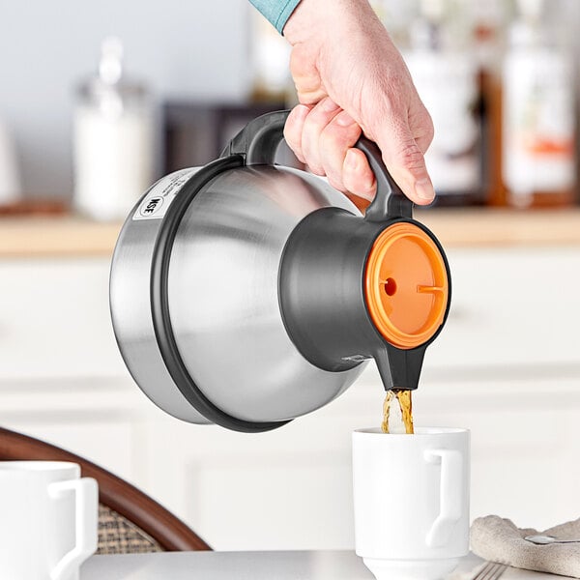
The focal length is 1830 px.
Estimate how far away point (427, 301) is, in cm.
112.0
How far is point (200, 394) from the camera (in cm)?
119.9
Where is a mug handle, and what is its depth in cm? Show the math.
Location: (447, 495)
Edge pixels: (442, 545), (450, 449)
Size in pixels = √((450 − 442)² + (545 − 449)²) = 96 px
True size ≈ 6.1 cm
Distance = focal length × true size ÷ size in pixels = 1830 × 6.1 ÷ 96 = 116.3 cm
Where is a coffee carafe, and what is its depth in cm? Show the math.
Location: (270, 288)
Edge pixels: (110, 300), (447, 274)
Size in pixels = √((447 − 110)² + (300 − 274)²) = 338 px
True size ≈ 21.8 cm
Distance = focal length × true size ÷ size in pixels = 1830 × 21.8 ÷ 338 = 118.0 cm
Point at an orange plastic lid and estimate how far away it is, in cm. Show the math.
Location: (406, 285)
Edge pixels: (402, 222), (409, 348)
Size in pixels = √((409 − 402)² + (348 − 222)²) = 126 px
True size ≈ 7.6 cm
Distance = focal length × true size ÷ size in pixels = 1830 × 7.6 ÷ 126 = 110.4 cm
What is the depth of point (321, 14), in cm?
134.8
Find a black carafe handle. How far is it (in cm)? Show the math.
Location: (272, 136)
Edge pixels: (241, 130), (411, 202)
Size in pixels = √((411 − 241)² + (202 − 130)²) = 185 px
True size ≈ 12.6 cm
Distance = focal length × true size ÷ size in pixels = 1830 × 12.6 ÷ 185 = 124.6 cm
